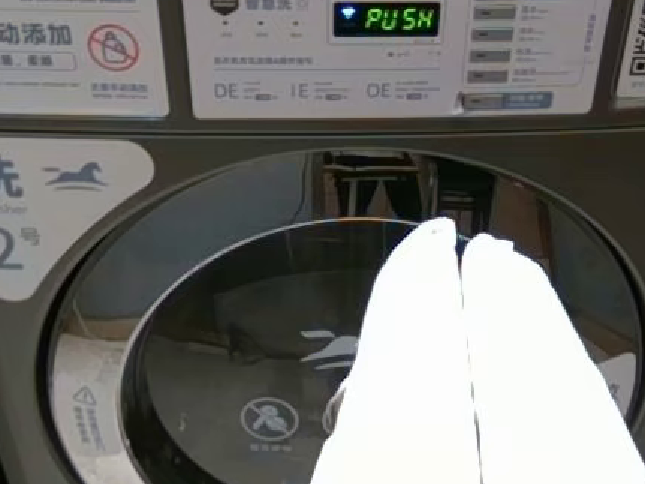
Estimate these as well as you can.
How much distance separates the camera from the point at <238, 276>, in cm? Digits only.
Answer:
80.2
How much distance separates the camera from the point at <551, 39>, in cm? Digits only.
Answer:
67.3
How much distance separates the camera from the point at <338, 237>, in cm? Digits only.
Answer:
77.7
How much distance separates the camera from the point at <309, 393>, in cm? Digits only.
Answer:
87.6
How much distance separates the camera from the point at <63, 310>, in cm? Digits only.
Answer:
81.6
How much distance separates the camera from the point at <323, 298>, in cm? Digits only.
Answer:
81.7
